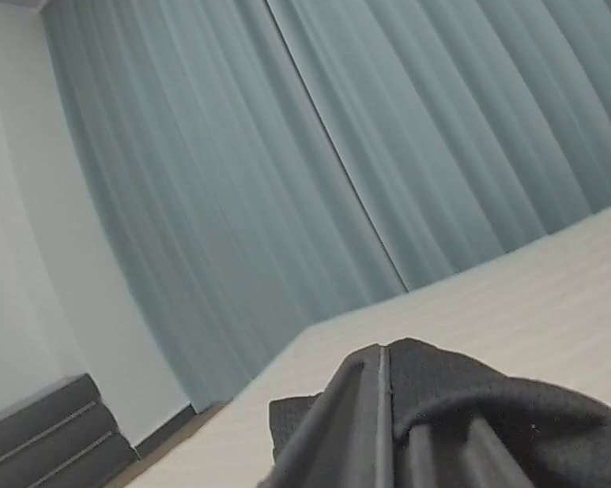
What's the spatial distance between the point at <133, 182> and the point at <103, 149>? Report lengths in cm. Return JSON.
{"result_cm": 33}
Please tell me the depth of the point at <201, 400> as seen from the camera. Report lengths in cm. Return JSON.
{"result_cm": 254}
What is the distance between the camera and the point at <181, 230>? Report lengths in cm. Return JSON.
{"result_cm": 217}
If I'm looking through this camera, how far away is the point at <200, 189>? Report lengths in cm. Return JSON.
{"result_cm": 203}
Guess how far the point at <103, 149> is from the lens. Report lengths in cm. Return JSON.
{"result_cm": 234}
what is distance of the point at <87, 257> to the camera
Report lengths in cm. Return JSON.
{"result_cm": 236}
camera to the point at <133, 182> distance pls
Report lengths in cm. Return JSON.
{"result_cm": 227}
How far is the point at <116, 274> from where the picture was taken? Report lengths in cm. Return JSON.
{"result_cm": 248}
